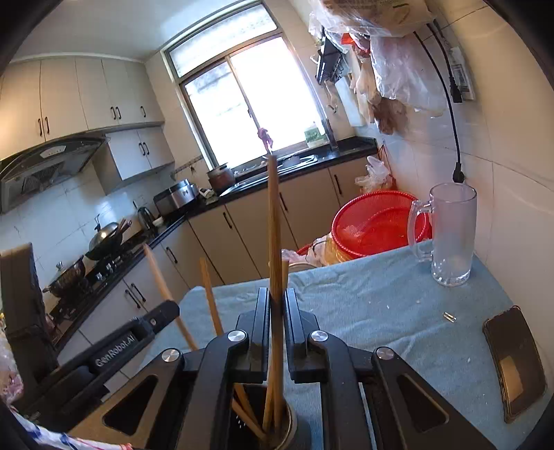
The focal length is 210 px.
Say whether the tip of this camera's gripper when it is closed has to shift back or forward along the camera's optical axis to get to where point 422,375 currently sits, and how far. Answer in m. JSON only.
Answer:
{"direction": "forward", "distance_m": 0.036}

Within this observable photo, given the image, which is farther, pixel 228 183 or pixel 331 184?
pixel 228 183

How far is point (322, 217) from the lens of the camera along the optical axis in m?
1.336

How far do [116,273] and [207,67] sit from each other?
1.915 meters

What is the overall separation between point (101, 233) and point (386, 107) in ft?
5.288

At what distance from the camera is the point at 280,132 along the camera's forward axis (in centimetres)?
167.5

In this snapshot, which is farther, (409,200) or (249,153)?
(249,153)

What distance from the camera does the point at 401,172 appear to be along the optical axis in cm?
81.8

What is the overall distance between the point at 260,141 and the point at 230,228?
33.78 inches

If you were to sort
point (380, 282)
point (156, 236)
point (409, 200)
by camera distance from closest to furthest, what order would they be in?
point (380, 282) < point (409, 200) < point (156, 236)

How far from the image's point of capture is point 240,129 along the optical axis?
68.37 inches

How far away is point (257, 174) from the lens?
5.622 ft

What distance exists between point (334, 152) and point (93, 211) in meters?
1.826

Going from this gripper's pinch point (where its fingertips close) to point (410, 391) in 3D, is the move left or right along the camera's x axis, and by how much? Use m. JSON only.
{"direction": "right", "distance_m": 0.045}

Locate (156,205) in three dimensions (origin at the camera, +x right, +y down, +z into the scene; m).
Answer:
(-0.919, -0.267, 1.485)

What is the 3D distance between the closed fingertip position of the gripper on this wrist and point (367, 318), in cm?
22.5

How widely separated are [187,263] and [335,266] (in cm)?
122.7

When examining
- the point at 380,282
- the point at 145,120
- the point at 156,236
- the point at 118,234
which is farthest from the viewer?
the point at 145,120

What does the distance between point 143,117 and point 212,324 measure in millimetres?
1861

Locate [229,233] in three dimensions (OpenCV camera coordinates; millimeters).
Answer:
(-318, -42, 1516)

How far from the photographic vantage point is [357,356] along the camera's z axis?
69mm

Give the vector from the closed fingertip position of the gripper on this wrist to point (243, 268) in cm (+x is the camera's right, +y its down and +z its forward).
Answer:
(-23.6, 19.0, 152.2)

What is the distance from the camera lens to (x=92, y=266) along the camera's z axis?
104.2 cm

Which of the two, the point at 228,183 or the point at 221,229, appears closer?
the point at 221,229

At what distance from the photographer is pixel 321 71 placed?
1.027 meters

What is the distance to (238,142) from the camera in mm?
1794

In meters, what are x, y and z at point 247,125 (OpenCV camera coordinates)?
(-0.231, -1.022, 1.707)
